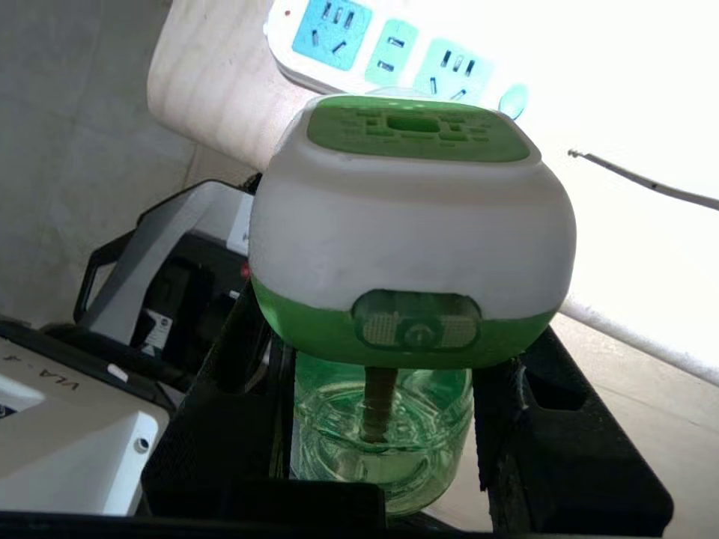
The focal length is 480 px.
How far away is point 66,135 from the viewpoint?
43.84 inches

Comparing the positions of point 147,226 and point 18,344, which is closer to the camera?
point 18,344

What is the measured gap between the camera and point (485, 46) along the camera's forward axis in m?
0.236

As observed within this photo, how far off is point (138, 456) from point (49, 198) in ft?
3.413

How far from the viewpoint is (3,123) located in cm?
113.1

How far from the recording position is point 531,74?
236 millimetres

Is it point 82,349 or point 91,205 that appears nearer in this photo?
point 82,349

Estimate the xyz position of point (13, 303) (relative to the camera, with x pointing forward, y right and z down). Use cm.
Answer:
(117.7, -89.1, 8.7)

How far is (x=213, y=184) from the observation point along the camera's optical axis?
2.680 ft

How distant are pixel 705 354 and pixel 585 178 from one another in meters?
0.126

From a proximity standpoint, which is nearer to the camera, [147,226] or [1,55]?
[147,226]

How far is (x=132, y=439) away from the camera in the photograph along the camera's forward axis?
34.8 cm

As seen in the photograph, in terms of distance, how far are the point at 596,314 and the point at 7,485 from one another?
334mm

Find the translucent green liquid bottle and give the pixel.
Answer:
(379, 442)

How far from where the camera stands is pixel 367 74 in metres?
0.245

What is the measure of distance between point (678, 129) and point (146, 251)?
2.669 ft

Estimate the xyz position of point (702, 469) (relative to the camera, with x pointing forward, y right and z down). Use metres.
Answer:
(1.012, 0.719, 0.419)

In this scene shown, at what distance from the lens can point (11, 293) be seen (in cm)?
117.4
